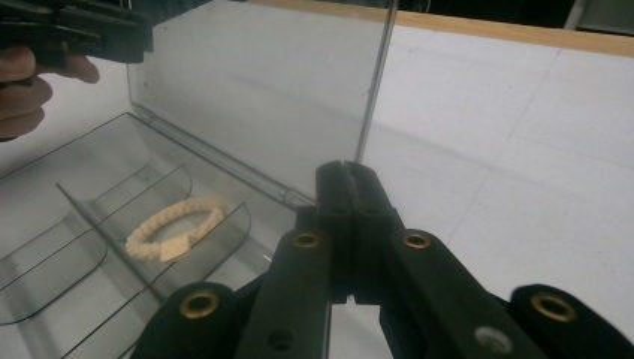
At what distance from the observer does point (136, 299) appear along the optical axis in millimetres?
168

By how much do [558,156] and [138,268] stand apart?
264mm

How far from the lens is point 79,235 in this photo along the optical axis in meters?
0.205

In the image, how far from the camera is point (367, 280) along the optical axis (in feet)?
0.249

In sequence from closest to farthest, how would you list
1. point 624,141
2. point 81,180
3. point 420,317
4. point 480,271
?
1. point 420,317
2. point 480,271
3. point 624,141
4. point 81,180

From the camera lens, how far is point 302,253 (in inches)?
2.68

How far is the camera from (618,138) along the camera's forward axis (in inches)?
8.30

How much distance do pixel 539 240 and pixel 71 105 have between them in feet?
1.400

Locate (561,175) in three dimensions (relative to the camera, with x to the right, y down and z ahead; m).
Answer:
(0.147, -0.002, 0.194)

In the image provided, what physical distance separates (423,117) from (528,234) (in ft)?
0.380

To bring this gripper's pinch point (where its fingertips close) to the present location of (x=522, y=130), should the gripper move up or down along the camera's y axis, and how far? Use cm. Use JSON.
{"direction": "up", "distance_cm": 4.0}

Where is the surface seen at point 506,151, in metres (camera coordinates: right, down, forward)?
(0.125, -0.018, 0.214)

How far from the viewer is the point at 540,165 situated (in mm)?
202

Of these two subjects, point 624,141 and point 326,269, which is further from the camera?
point 624,141

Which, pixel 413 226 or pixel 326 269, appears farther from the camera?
pixel 413 226

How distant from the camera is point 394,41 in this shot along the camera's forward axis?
35.7cm

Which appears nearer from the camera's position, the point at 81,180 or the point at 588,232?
the point at 588,232

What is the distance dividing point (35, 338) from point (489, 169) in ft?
0.869

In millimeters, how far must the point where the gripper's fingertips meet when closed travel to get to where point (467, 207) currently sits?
107

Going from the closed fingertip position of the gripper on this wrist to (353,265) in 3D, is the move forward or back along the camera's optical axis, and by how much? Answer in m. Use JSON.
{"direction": "back", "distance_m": 0.035}

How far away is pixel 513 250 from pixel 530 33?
1.045 ft

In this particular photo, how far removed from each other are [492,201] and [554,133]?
83 mm

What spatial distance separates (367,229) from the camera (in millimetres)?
76

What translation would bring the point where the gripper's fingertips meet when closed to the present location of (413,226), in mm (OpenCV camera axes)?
(45, 20, 67)

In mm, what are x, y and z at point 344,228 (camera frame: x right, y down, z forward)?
(7, 12, 78)

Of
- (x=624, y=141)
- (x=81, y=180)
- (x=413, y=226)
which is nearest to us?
(x=413, y=226)

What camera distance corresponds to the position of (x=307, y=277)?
6.1 centimetres
